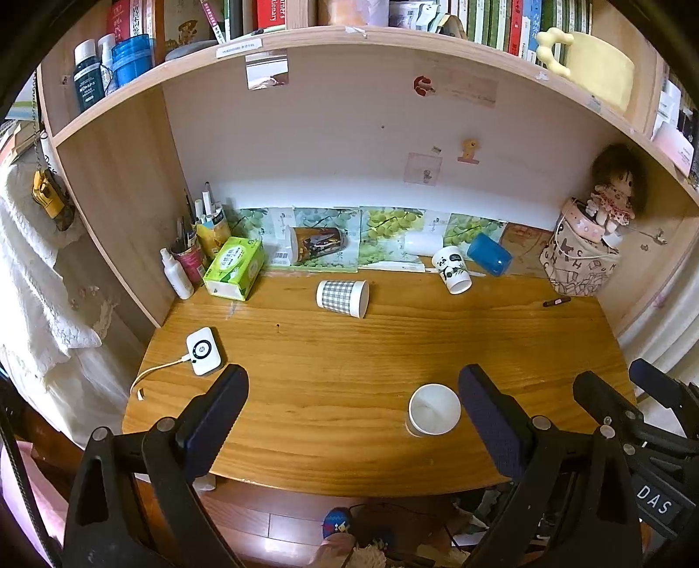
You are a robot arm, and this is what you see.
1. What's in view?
Wooden desk, cups, tissue pack, pens, doll, books, white device with a cable, robot arms
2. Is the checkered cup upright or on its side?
On its side
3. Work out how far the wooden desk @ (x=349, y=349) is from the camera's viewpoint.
approx. 467 mm
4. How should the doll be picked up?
Grip it gently around the body, without pulling its hair or clothes.
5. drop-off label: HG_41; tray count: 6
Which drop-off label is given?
The drop-off label is HG_41.
